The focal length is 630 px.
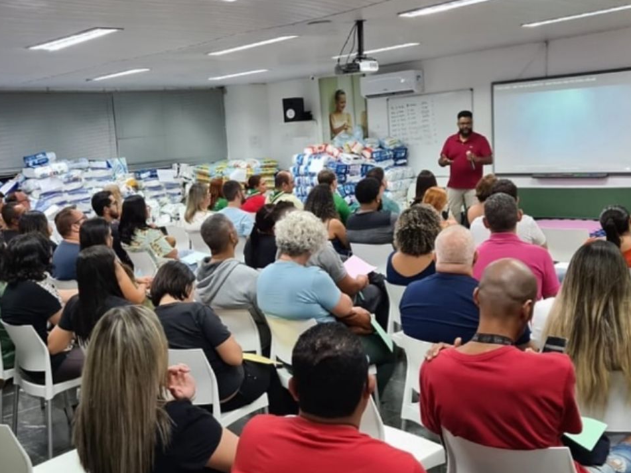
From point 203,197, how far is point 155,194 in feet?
17.4

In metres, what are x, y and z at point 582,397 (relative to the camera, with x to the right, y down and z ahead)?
(0.94, 0.57, 2.21)

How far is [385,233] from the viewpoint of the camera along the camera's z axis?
16.0 feet

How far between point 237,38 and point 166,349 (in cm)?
526

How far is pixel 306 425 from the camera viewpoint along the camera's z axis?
139 cm

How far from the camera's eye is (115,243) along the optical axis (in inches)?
207

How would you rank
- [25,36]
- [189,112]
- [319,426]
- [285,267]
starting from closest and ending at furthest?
[319,426], [285,267], [25,36], [189,112]

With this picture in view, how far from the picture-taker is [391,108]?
10.7 m

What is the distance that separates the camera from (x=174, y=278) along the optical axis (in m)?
2.79

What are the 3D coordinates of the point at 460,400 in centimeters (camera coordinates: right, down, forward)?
(41, 46, 177)

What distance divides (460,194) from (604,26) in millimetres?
2609

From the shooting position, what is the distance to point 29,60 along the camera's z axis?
706 cm

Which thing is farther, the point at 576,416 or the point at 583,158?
the point at 583,158

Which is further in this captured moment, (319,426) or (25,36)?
(25,36)

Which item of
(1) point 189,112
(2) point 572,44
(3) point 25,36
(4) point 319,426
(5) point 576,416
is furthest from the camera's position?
(1) point 189,112

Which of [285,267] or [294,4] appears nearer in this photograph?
[285,267]

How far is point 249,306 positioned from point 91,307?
2.72 ft

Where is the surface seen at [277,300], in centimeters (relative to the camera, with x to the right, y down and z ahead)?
(-19, 32, 313)

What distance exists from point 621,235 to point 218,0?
3.13 meters

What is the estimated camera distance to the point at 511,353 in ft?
5.65

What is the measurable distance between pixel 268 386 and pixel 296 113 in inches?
367

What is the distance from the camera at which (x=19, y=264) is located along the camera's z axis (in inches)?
134

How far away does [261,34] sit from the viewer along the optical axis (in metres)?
6.29
